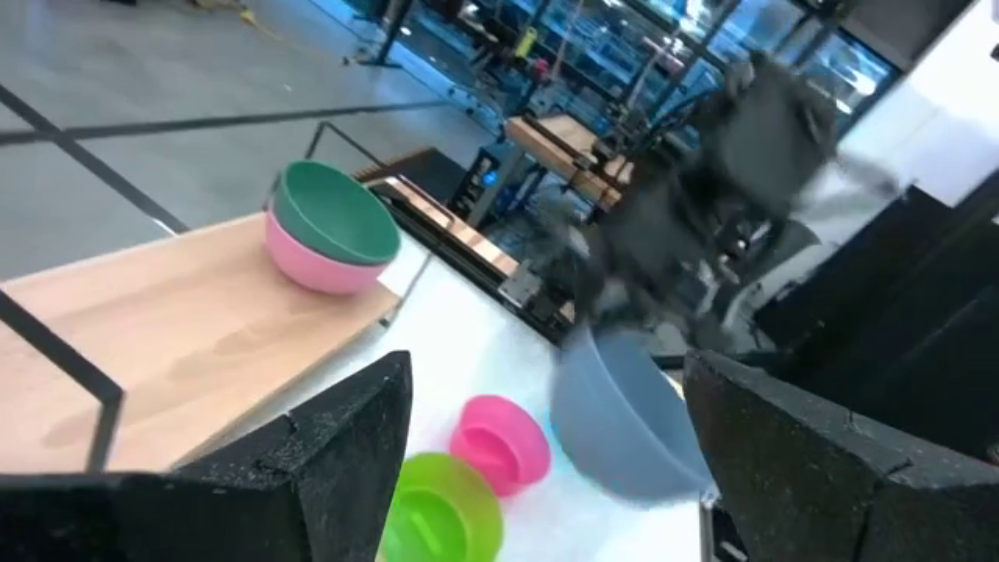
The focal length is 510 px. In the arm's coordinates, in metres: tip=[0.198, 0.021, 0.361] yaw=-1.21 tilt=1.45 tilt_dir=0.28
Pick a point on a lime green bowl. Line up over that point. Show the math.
Lime green bowl: pixel (445, 515)
Where the gripper would land: below the picture
Offset right in the picture ≈ 0.139 m
Offset up in the picture ≈ 0.240 m
Picture right, in the arm's axes = (cos(yaw), sin(yaw)) = (cos(-1.21), sin(-1.21)) = (0.353, -0.936)
Picture up, in the arm's axes = (-sin(yaw), cos(yaw)) = (0.936, 0.353)
Move = offset right × picture right + offset up × picture up = 0.139 × (0.353, -0.936) + 0.240 × (0.936, 0.353) = (0.274, -0.045) m
Goal = tip + move = (0.198, 0.021) + (0.274, -0.045) = (0.472, -0.024) m
Length of the move = √(0.274² + (-0.045)²) = 0.278 m
Already lined up (within 0.02 m)? 0.278 ≥ 0.02, so no
